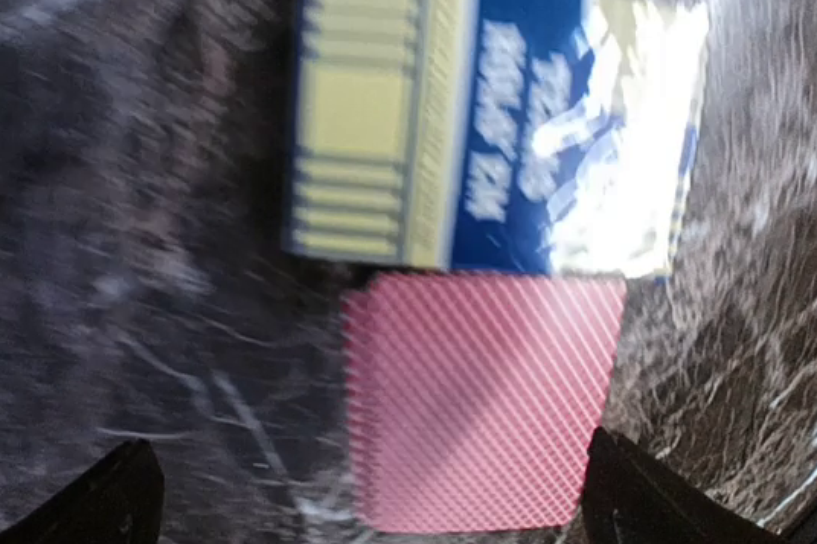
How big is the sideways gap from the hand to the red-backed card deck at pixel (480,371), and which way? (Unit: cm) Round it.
The side-to-side move that centers the gripper on the red-backed card deck at pixel (480,371) is 3 cm right.
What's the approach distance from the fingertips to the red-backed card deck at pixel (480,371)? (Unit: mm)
Along the tool axis, the red-backed card deck at pixel (480,371) sits beyond the tool tip by 35 mm.
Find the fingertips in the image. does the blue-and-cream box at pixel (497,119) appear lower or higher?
In the image, the blue-and-cream box at pixel (497,119) appears higher than the fingertips.
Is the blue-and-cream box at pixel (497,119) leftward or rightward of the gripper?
With the gripper as reference, the blue-and-cream box at pixel (497,119) sits to the right.
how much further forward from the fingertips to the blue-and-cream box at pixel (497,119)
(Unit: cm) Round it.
The along-axis distance from the fingertips to the blue-and-cream box at pixel (497,119) works out to 4 cm.
